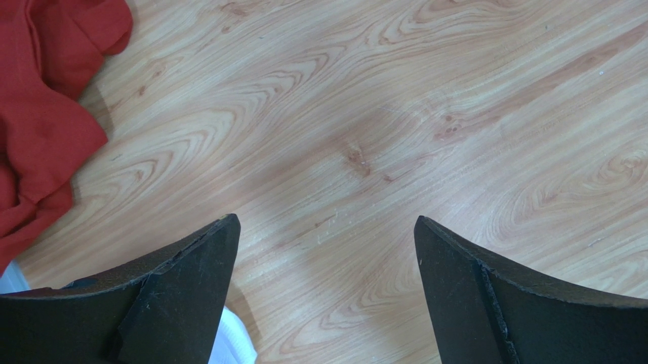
Q1. Tell me whether the red t-shirt at [42, 114] is left or right of the end effector.
A1. Left

Q2. How far should I advance the hand so its fingertips are level with the red t-shirt at [42, 114]?
A2. Around 0.128 metres

